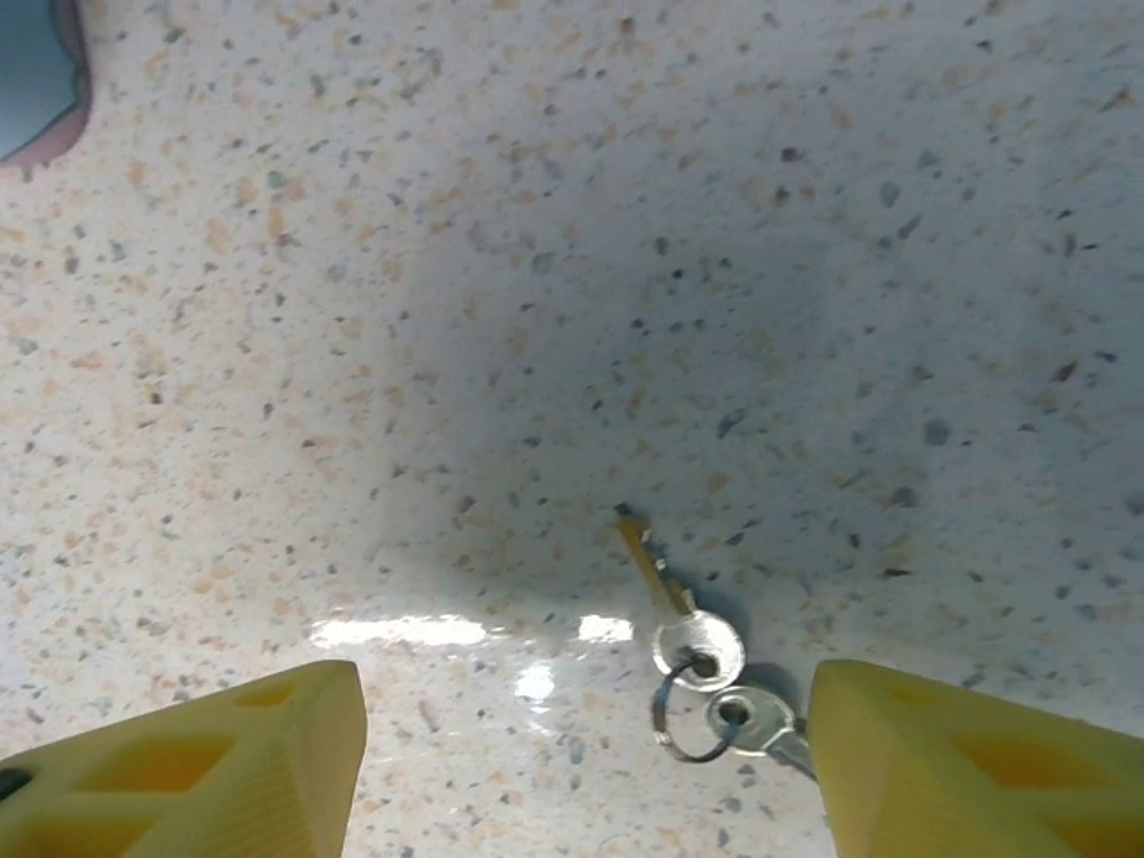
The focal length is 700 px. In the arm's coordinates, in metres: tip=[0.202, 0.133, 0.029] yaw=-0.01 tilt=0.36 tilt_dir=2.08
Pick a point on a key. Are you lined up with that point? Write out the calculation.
Key: at (678, 624)
Going straight down, the gripper lands at: (608, 630)
Gap right in the image ≈ 0.011 m
Gap up in the image ≈ 0.002 m
Image right, in the arm's axes = (cos(yaw), sin(yaw)) = (cos(-0.01), sin(-0.01)) = (1.000, -0.010)
Image up, in the arm's axes = (-sin(yaw), cos(yaw)) = (0.010, 1.000)
Move = gap right × image right + gap up × image up = 0.011 × (1.000, -0.010) + 0.002 × (0.010, 1.000) = (0.011, 0.002) m
Target = tip + move = (0.202, 0.133) + (0.011, 0.002) = (0.213, 0.135) m
Distance to move = √(0.011² + 0.002²) = 0.011 m
Lined up (within 0.02 m)? 0.011 < 0.02, so yes
